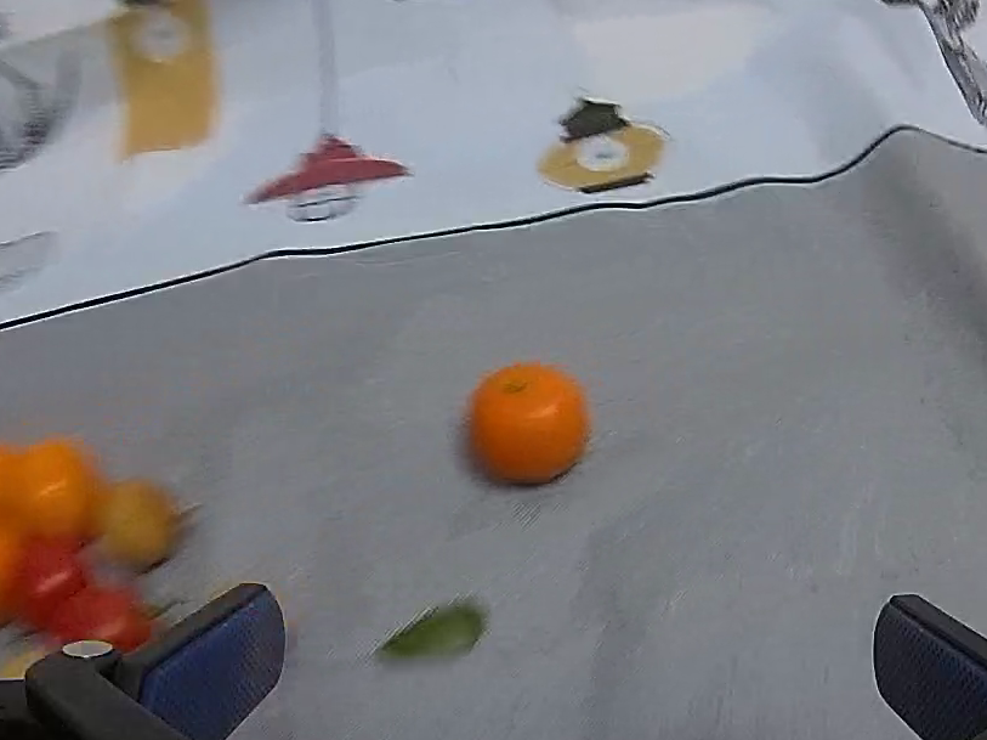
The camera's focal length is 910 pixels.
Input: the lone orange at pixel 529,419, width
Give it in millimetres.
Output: That'd be about 40 millimetres.
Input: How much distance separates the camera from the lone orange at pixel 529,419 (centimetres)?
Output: 27.6 centimetres or so.
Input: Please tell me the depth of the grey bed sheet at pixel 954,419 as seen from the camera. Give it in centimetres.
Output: I'd estimate 28.4 centimetres.
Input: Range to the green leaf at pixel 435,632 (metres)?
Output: Maybe 0.247 metres.
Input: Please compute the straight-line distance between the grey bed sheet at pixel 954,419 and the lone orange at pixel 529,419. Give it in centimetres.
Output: ~14.0 centimetres
